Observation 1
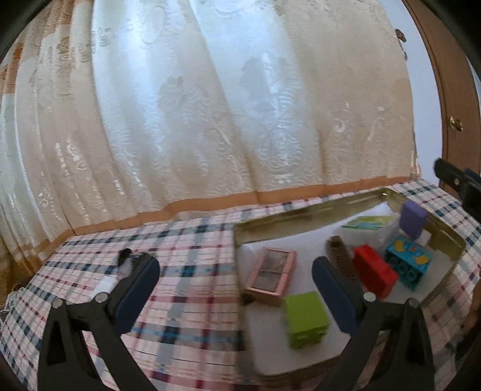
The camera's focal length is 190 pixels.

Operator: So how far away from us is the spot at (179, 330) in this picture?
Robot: I'd say 162 millimetres.
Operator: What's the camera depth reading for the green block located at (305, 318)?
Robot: I'd estimate 116 millimetres.
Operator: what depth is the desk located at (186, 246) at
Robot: The camera is 309 millimetres from the desk located at (186, 246).
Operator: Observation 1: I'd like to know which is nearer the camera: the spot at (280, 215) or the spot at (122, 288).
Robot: Should be the spot at (122, 288).
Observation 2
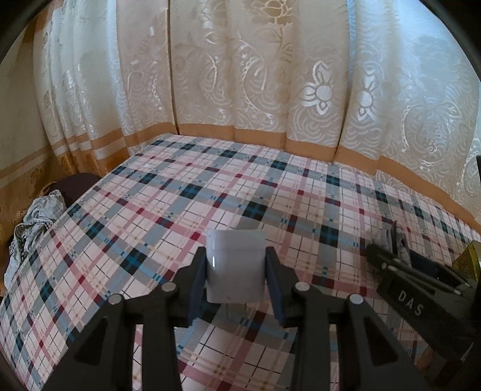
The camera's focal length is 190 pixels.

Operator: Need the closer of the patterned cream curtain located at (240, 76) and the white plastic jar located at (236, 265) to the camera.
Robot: The white plastic jar is closest.
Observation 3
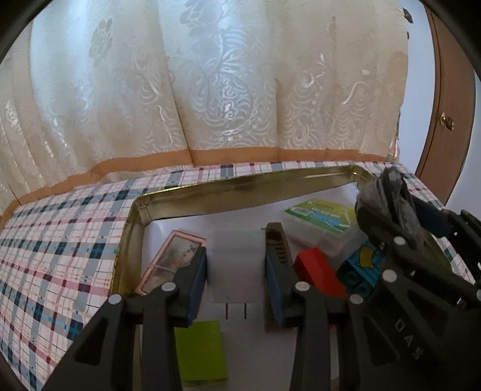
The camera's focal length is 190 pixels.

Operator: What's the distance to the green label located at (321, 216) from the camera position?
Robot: I'd say 146 millimetres.
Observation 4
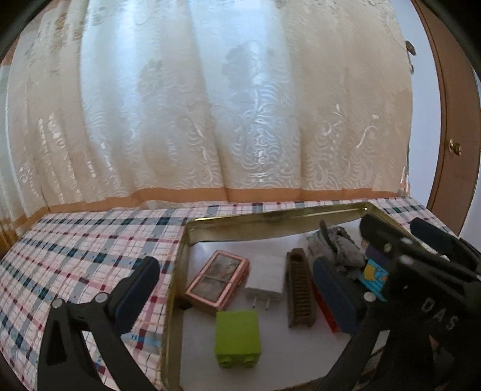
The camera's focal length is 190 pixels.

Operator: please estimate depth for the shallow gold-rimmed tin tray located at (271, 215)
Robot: It's 240 millimetres away.
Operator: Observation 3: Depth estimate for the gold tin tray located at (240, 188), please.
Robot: About 199 millimetres.
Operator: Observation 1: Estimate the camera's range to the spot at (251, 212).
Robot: It's roughly 370 millimetres from the lens.
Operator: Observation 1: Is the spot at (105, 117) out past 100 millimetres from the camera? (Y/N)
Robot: Y
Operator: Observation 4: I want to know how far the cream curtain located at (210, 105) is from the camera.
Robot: I'd estimate 282 millimetres.
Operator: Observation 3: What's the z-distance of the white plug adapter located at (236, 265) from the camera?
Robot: That's 105 millimetres.
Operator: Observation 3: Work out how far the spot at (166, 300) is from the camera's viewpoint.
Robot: The depth is 67 millimetres.
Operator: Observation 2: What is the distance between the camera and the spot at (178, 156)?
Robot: That's 296 millimetres.
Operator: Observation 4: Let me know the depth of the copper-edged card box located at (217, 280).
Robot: It's roughly 173 millimetres from the lens.
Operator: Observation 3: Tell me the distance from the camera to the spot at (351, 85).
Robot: About 214 millimetres.
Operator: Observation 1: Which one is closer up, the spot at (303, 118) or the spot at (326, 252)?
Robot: Closer: the spot at (326, 252)
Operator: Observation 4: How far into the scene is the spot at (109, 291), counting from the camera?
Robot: The spot at (109, 291) sits about 176 millimetres away.
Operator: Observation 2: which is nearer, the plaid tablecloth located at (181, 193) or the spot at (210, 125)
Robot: The plaid tablecloth located at (181, 193) is nearer the lens.
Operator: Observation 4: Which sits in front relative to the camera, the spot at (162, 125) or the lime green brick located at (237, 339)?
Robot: the lime green brick located at (237, 339)
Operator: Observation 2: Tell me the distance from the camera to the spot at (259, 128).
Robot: 295 millimetres, roughly.
